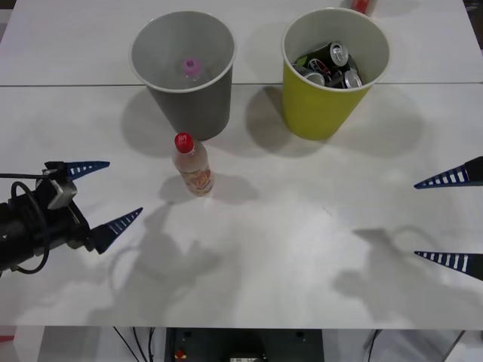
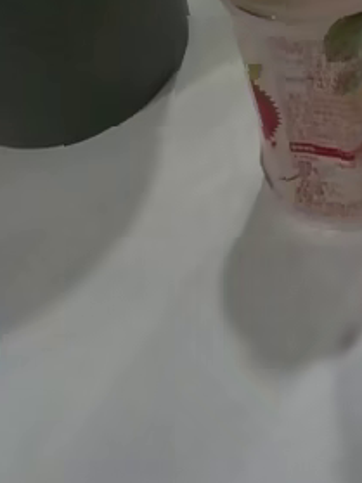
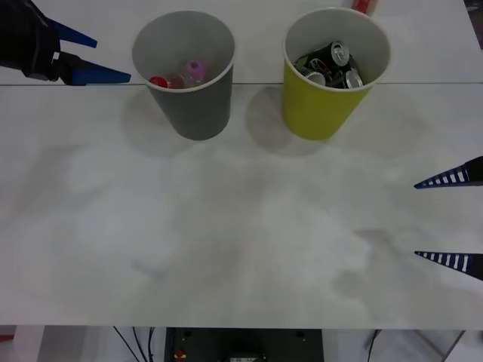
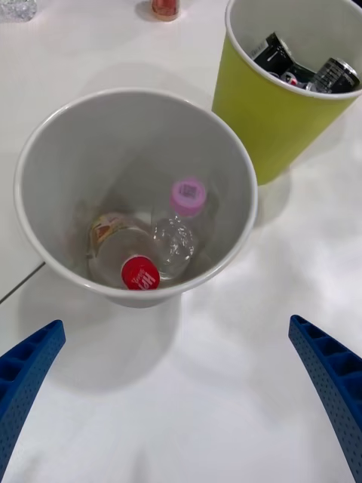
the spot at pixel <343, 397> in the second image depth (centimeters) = 28.3
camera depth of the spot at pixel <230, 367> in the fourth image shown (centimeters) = 42.6
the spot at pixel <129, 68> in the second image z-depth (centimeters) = 34.8
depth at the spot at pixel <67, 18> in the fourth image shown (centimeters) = 63.0
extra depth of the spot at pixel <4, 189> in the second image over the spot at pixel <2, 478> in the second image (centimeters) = 7.0
